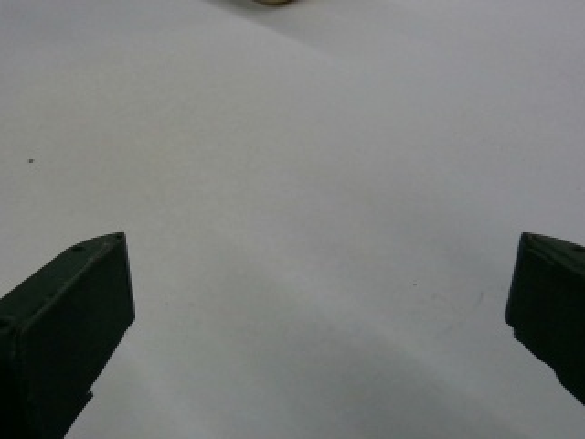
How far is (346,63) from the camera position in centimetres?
24.2

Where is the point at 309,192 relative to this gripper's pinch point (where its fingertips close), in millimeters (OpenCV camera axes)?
(2, -18, 65)

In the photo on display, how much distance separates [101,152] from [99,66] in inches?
3.20

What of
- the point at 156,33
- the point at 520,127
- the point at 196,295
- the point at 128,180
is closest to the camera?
the point at 196,295

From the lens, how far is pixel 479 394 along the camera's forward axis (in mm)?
126

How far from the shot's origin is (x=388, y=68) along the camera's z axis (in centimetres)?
23.8

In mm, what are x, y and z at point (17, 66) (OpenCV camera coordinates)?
(-171, -95, 240)

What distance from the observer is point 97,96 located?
0.221 metres

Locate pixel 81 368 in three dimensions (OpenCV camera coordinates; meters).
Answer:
(-0.038, 0.027, 0.071)

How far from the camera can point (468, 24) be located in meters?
0.271

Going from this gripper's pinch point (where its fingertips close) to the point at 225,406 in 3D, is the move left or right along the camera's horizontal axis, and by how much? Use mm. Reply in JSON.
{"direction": "left", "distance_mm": 27}

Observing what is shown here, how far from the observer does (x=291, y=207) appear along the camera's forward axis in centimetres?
17.3

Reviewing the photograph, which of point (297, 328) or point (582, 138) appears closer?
point (297, 328)

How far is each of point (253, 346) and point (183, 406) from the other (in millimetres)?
28

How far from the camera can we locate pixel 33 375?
59 millimetres

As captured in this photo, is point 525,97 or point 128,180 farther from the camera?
point 525,97

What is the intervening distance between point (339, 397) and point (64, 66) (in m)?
0.245

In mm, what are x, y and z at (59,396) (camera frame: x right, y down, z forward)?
(-39, 29, 65)

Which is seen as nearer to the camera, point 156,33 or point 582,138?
point 582,138

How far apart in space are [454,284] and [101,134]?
0.181 metres

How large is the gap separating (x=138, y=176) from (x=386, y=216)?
0.375 ft

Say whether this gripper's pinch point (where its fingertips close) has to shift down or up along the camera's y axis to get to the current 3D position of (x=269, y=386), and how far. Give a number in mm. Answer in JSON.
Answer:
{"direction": "down", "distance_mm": 47}

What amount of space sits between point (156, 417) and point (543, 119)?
0.737ft

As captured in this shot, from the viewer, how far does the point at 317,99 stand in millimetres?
219

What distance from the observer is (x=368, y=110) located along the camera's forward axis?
8.39 inches

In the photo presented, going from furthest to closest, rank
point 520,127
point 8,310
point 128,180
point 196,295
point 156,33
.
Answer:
point 156,33
point 520,127
point 128,180
point 196,295
point 8,310

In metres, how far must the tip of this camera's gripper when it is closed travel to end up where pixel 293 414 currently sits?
0.055
